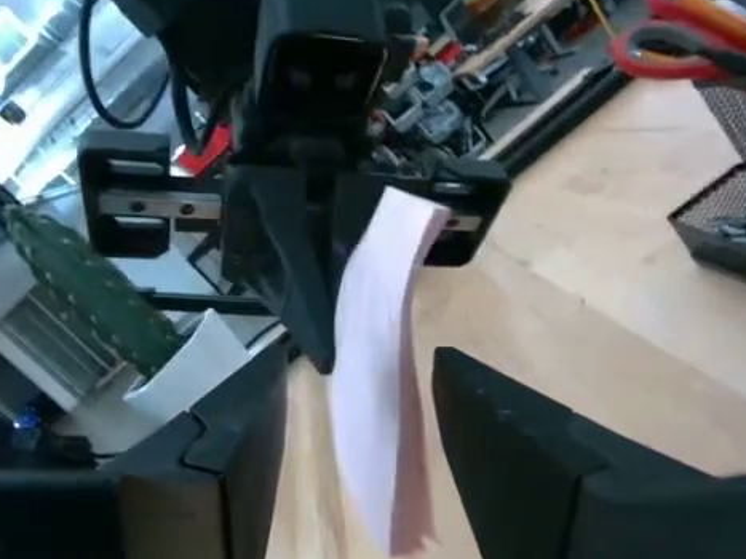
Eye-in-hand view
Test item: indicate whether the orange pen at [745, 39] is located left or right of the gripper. Hmm, right.
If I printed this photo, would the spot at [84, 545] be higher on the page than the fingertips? No.
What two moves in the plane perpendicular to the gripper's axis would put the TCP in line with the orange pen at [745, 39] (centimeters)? Move the gripper 21.4 cm right and 7.9 cm up.
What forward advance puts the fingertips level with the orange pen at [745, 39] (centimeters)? Something like 19.5 cm.
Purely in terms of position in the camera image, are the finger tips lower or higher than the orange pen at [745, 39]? The finger tips are lower in the camera image.
